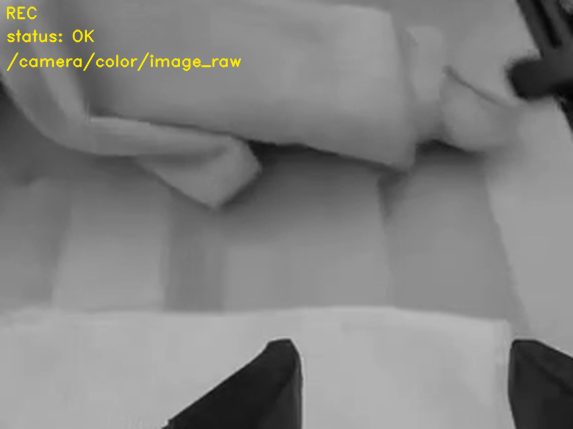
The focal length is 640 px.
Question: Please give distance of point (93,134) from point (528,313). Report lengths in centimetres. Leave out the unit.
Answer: 19.0

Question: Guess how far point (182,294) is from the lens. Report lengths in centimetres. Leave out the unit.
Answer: 26.5

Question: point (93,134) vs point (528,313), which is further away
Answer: point (93,134)

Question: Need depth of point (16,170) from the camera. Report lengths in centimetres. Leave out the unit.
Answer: 33.1

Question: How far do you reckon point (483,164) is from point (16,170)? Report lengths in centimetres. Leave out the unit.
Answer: 22.6

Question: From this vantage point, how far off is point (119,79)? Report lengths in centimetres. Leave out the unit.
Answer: 27.6

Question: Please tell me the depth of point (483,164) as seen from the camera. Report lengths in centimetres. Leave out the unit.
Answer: 28.5

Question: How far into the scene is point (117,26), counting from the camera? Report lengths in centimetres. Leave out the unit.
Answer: 27.6

